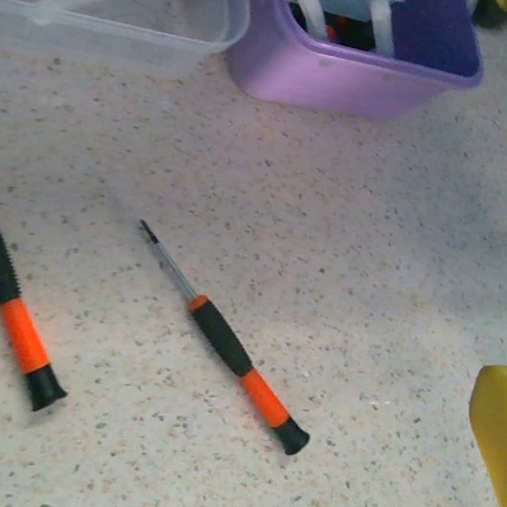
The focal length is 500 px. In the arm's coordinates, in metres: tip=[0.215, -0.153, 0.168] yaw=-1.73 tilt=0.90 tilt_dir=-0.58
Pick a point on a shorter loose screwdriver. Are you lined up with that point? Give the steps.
Shorter loose screwdriver: pixel (228, 351)
Going straight down, the gripper lands at: (68, 381)
Offset right in the image ~ 0.078 m
Offset up in the image ~ 0.015 m
Image right, in the arm's axes = (cos(yaw), sin(yaw)) = (cos(-1.73), sin(-1.73)) = (-0.159, -0.987)
Image up, in the arm's axes = (-sin(yaw), cos(yaw)) = (0.987, -0.159)
Move = offset right * image right + offset up * image up = 0.078 * (-0.159, -0.987) + 0.015 * (0.987, -0.159) = (0.002, -0.079) m
New position = tip + move = (0.215, -0.153) + (0.002, -0.079) = (0.217, -0.232) m
Length of the move = sqrt(0.002**2 + (-0.079)**2) = 0.079 m
Lined up (within 0.02 m)? 0.079 >= 0.02, so no
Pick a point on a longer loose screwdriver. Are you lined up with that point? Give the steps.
Longer loose screwdriver: pixel (3, 286)
Going straight down, the gripper lands at: (68, 381)
Offset right in the image ~ -0.034 m
Offset up in the image ~ 0.040 m
Image right, in the arm's axes = (cos(yaw), sin(yaw)) = (cos(-1.73), sin(-1.73)) = (-0.159, -0.987)
Image up, in the arm's axes = (-sin(yaw), cos(yaw)) = (0.987, -0.159)
Move = offset right * image right + offset up * image up = -0.034 * (-0.159, -0.987) + 0.040 * (0.987, -0.159) = (0.045, 0.027) m
New position = tip + move = (0.215, -0.153) + (0.045, 0.027) = (0.260, -0.126) m
Length of the move = sqrt(0.045**2 + 0.027**2) = 0.052 m
Lined up (within 0.02 m)? 0.052 >= 0.02, so no
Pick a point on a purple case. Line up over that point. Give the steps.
Purple case: pixel (355, 83)
Going straight down, the gripper lands at: (68, 381)
Offset right in the image ~ 0.140 m
Offset up in the image ~ 0.168 m
Image right, in the arm's axes = (cos(yaw), sin(yaw)) = (cos(-1.73), sin(-1.73)) = (-0.159, -0.987)
Image up, in the arm's axes = (-sin(yaw), cos(yaw)) = (0.987, -0.159)
Move = offset right * image right + offset up * image up = 0.140 * (-0.159, -0.987) + 0.168 * (0.987, -0.159) = (0.144, -0.165) m
New position = tip + move = (0.215, -0.153) + (0.144, -0.165) = (0.359, -0.318) m
Length of the move = sqrt(0.144**2 + (-0.165)**2) = 0.219 m
Lined up to begin with (within 0.02 m)? 0.219 >= 0.02, so no
